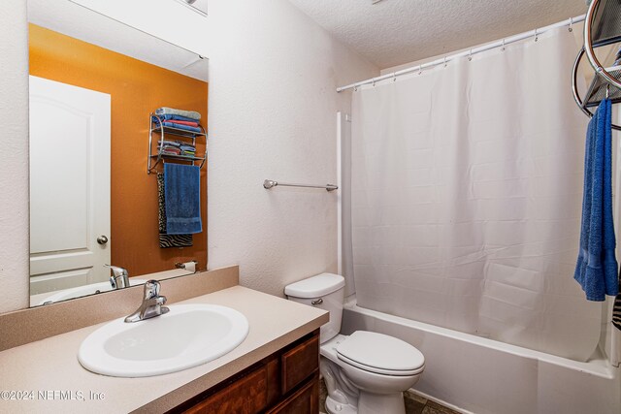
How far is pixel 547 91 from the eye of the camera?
145cm

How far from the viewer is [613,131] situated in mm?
1411

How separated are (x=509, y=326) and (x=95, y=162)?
2.00 meters

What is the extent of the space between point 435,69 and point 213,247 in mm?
1592

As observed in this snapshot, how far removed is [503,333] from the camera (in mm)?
1599

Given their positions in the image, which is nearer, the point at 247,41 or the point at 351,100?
the point at 247,41

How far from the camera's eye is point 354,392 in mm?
1628

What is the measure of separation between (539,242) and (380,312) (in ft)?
3.28

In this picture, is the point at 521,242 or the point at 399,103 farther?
the point at 399,103

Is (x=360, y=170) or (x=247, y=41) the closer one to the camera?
(x=247, y=41)

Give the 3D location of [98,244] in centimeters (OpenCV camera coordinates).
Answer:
(-73, 13, 104)

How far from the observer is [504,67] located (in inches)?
61.4

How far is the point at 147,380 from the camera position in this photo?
2.20 ft

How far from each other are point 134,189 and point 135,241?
0.64 ft

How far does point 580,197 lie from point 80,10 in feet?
6.98

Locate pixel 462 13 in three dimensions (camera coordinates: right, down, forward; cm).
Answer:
(90, -115, 179)

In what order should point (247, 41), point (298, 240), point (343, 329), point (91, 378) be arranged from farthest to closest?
1. point (343, 329)
2. point (298, 240)
3. point (247, 41)
4. point (91, 378)

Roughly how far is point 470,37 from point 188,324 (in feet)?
7.85

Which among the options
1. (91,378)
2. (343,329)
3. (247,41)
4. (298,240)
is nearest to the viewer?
(91,378)

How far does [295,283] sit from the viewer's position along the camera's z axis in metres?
1.73

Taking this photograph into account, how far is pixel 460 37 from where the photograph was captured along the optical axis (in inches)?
81.0

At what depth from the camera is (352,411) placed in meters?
1.60

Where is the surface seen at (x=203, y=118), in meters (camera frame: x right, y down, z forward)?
(-0.47, -0.38, 1.31)
